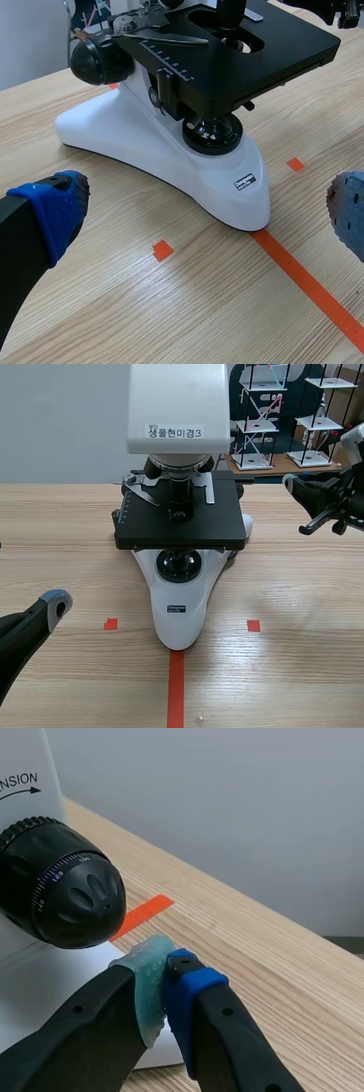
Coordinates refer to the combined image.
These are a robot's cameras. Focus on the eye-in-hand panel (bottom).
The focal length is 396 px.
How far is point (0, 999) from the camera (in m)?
0.219
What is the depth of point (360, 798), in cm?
104.2
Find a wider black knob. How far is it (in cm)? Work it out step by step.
Location: (26, 870)
Opposite edges: (23, 930), (88, 839)
Size in pixels = sqrt((88 - 23)^2 + (930 - 839)^2) = 112 px
True size ≈ 5.4 cm
Depth = focal length * true size / size in pixels = 396 * 5.4 / 112 = 19.1 cm
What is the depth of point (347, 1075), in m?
0.281
